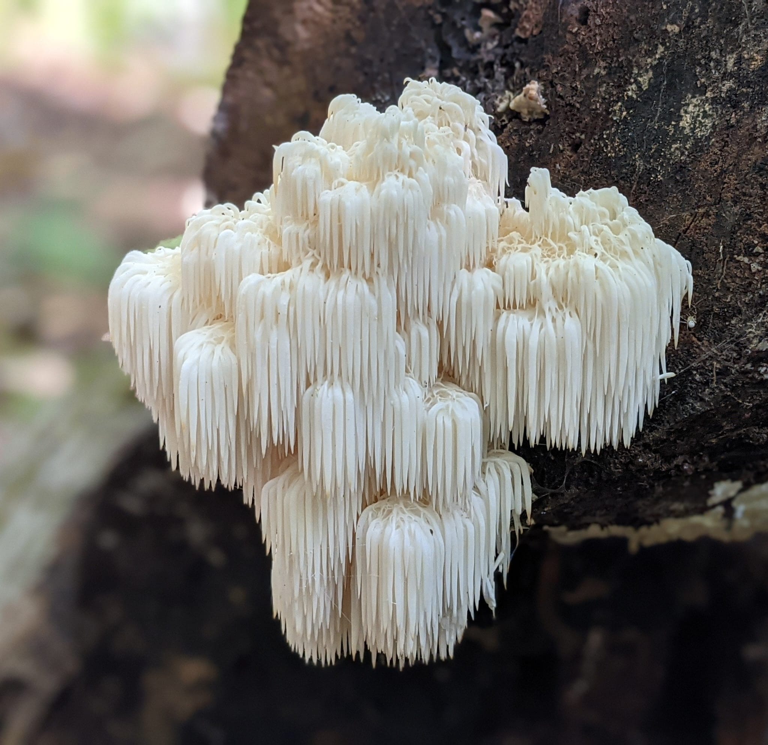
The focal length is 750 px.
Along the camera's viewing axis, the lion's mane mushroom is 23.7 cm out.
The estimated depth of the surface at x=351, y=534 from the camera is 25.7 cm.
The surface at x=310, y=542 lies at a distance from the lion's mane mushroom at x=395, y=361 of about 7.0 cm.
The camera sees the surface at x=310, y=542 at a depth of 25.5 cm.
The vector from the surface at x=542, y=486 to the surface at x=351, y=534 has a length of 7.6 cm.
